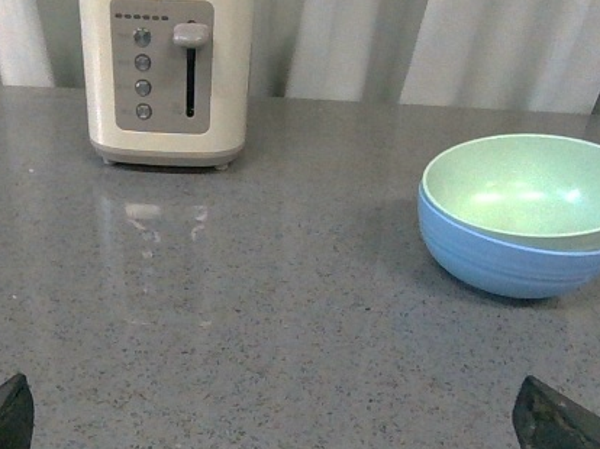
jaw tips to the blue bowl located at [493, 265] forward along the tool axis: 23 cm
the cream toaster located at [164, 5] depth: 46 cm
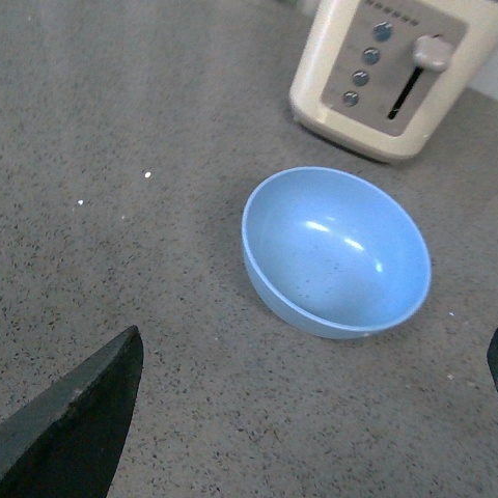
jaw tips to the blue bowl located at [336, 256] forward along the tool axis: 21 cm
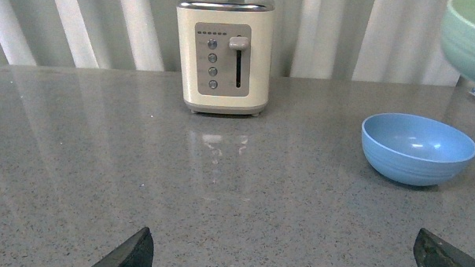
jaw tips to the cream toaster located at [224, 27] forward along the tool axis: 42 cm
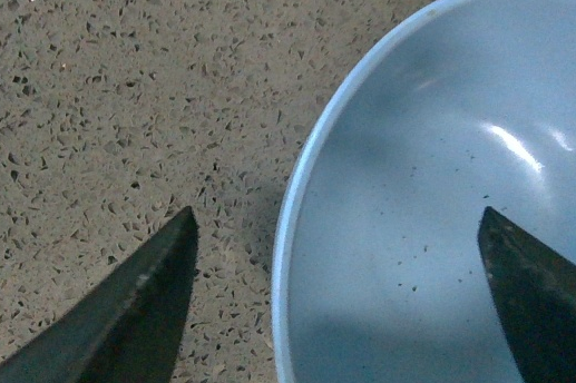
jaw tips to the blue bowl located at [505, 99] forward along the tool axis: 5 cm
